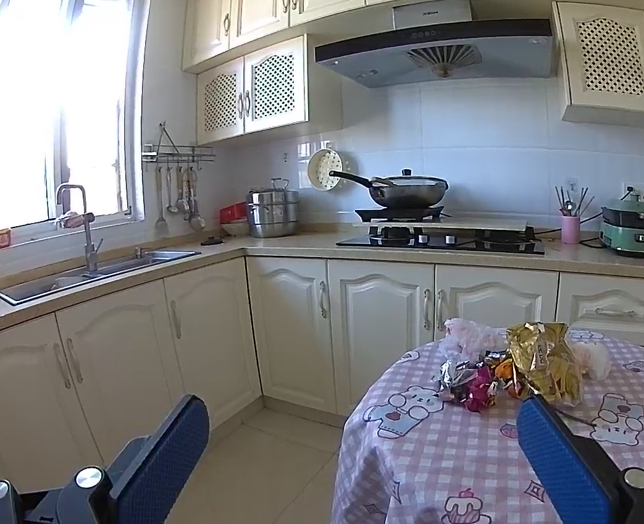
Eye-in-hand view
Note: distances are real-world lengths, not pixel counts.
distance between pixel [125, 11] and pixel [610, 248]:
102.1 in
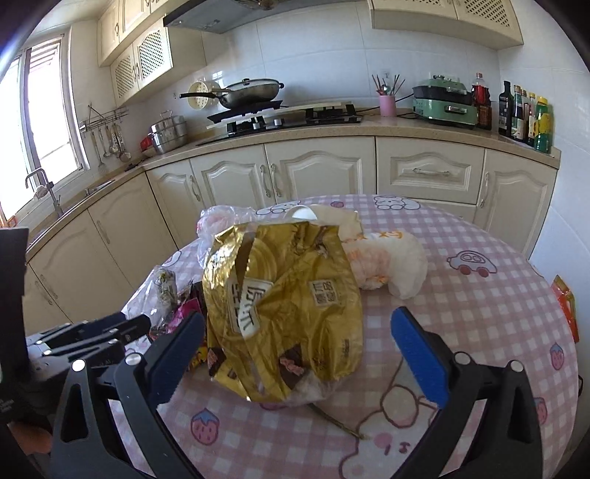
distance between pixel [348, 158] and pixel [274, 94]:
23.5 in
